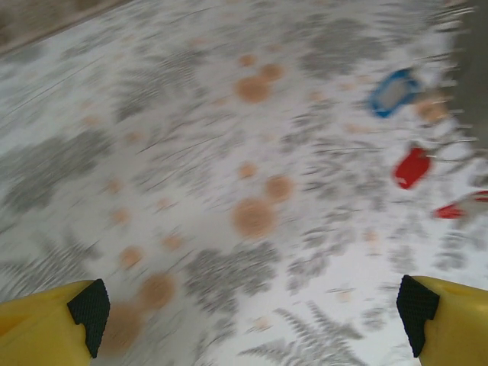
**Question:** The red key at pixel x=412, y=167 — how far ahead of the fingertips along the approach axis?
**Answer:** About 226 mm.

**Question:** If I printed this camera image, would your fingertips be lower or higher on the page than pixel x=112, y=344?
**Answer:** Higher.

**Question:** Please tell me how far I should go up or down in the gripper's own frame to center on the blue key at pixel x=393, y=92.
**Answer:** Up: 12 mm.

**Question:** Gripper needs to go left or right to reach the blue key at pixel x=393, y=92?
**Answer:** Right.

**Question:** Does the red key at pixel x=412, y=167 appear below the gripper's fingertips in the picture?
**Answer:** No.

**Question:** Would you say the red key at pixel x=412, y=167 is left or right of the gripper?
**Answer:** Right.

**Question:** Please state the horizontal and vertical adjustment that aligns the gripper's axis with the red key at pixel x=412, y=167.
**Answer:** Right: 177 mm, down: 52 mm.

